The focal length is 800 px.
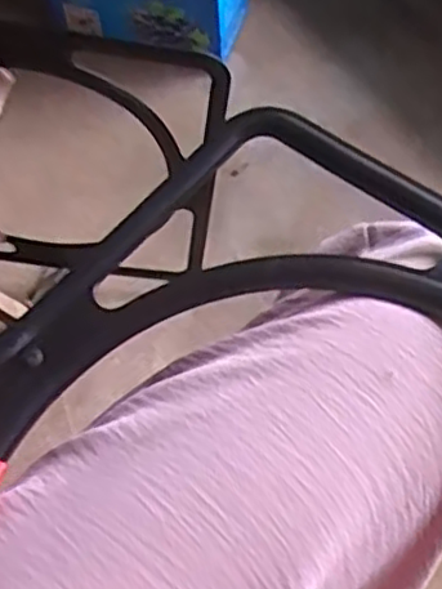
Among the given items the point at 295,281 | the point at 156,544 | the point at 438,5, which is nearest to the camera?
the point at 156,544

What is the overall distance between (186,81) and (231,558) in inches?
19.06

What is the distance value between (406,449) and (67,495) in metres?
0.129

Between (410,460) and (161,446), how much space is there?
9.3 centimetres

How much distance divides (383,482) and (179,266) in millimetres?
621

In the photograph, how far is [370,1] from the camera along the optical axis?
3.465 ft

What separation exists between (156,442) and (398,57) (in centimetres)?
87.9

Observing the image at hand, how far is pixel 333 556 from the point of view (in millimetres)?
291

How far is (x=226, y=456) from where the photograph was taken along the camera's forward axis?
11.57 inches

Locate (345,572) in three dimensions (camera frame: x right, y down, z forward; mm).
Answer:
(47, 105, 300)

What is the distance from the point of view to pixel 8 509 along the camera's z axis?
1.039 ft

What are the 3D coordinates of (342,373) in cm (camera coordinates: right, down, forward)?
(4.6, 3.0, 30.4)

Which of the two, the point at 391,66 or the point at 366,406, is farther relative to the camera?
the point at 391,66

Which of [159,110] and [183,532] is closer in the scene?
[183,532]

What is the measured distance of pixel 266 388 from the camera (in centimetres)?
30.6

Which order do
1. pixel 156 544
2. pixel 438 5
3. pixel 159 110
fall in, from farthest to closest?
pixel 438 5, pixel 159 110, pixel 156 544

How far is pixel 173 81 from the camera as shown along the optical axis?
0.687 metres

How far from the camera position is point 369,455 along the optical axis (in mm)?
294

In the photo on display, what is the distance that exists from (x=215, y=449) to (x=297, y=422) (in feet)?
0.104

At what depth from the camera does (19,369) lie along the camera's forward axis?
343mm

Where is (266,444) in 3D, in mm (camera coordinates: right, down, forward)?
(17, 56, 297)

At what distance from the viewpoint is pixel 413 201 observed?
1.081 ft

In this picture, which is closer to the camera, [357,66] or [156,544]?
[156,544]
